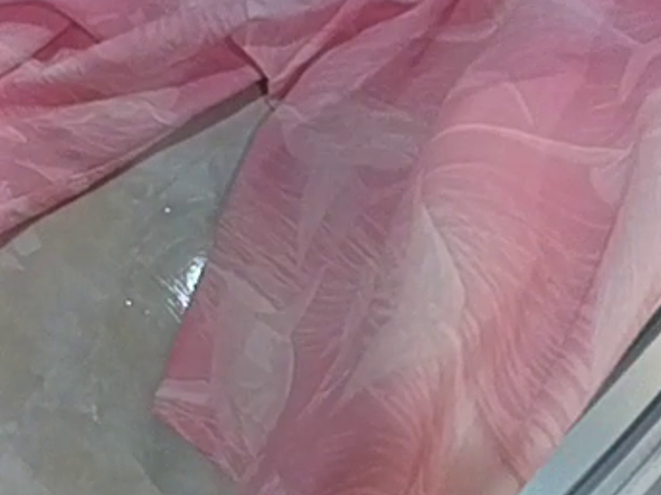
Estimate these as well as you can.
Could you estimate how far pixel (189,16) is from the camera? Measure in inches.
11.6 inches.
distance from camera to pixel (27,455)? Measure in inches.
10.4 inches.
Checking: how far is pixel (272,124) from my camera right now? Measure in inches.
11.6 inches.
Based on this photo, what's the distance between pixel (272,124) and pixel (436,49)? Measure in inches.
3.3 inches.
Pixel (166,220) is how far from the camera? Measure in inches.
11.5 inches.
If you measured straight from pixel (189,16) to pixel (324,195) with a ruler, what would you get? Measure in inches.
4.3 inches.
